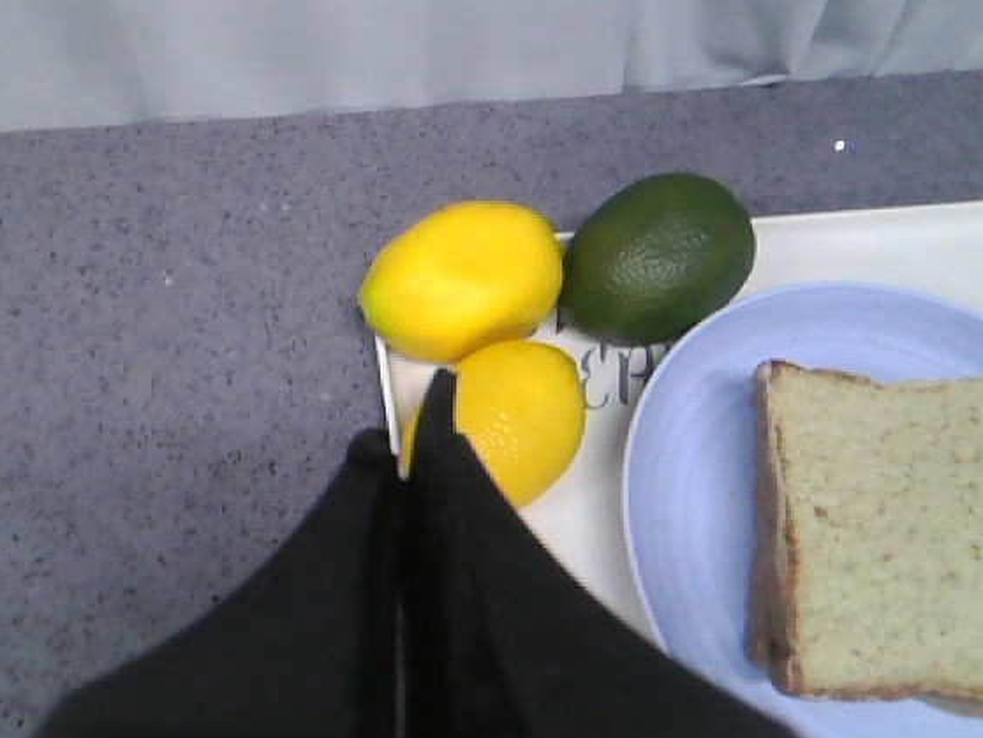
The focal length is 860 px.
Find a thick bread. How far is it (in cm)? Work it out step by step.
Location: (867, 560)
Edge pixels: (865, 698), (869, 379)
Apparent span = sqrt((869 - 865)**2 + (698 - 379)**2) = 319 px
Real span ~ 10.8 cm
Depth = focal length * real span / apparent span = 860 * 10.8 / 319 = 29.1 cm
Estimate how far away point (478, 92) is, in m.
0.453
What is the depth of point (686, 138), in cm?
46.0
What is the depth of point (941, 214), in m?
0.434
